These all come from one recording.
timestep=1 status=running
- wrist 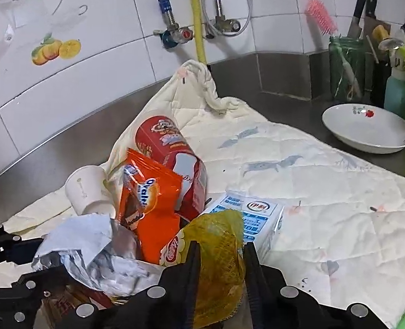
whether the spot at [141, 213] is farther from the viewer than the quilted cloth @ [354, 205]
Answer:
no
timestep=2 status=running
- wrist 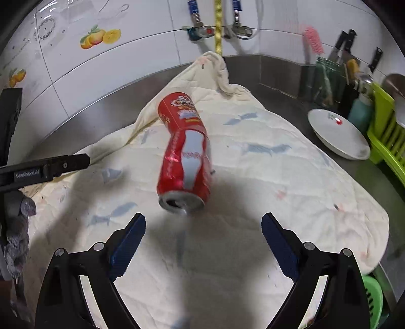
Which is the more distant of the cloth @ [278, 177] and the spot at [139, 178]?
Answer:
the spot at [139, 178]
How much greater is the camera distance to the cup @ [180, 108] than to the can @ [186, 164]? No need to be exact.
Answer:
0.08 m
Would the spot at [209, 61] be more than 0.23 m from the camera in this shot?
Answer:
yes
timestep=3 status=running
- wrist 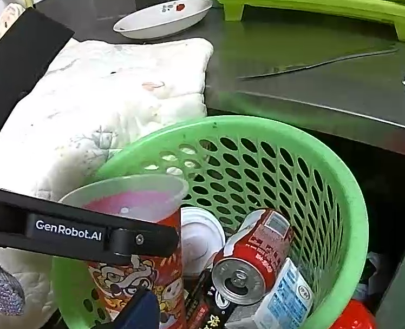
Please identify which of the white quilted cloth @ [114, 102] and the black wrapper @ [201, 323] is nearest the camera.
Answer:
the black wrapper
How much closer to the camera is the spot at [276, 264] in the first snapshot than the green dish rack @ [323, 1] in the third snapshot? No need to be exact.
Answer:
0.21 m
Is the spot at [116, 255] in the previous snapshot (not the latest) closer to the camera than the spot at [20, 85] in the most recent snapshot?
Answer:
yes
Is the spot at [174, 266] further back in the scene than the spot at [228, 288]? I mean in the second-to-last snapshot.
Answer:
yes
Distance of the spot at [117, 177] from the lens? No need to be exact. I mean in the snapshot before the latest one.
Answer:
0.26 m
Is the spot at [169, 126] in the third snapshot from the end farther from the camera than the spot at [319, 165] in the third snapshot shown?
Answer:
yes
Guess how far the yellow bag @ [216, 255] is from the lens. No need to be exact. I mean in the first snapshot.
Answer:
0.12 m
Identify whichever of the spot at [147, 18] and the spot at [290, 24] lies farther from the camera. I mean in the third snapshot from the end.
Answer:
the spot at [290, 24]
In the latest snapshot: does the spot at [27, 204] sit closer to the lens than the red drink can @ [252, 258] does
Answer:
yes
